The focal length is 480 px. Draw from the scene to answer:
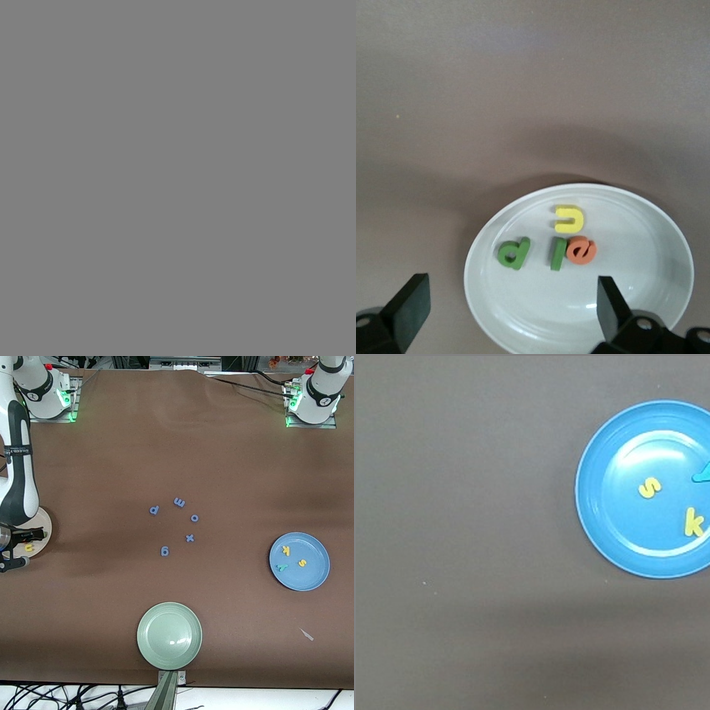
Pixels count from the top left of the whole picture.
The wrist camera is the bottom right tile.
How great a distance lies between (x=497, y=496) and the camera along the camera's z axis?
57.6 cm

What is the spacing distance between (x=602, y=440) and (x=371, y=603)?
0.338 m

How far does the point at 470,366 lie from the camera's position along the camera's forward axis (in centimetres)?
56.9

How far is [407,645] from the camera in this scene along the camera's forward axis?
0.607 metres

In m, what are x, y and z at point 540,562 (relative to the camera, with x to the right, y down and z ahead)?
(0.010, 0.035, 0.574)

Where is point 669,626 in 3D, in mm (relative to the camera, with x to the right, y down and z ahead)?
(163, 112, 556)

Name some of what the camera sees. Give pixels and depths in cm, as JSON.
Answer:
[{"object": "blue plate", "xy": [615, 516], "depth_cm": 54.8}]

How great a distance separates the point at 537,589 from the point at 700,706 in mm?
246

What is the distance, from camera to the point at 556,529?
0.568 meters

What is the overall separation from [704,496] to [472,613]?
1.010 feet

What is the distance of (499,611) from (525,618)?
0.106 feet

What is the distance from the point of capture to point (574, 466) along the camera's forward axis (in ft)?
1.837

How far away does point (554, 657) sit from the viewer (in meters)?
0.581

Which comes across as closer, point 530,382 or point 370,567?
point 530,382

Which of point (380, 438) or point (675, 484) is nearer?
point (675, 484)

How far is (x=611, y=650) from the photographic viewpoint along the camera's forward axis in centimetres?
56.9

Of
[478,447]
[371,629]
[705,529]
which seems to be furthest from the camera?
[371,629]

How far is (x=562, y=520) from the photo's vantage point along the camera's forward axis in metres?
0.567
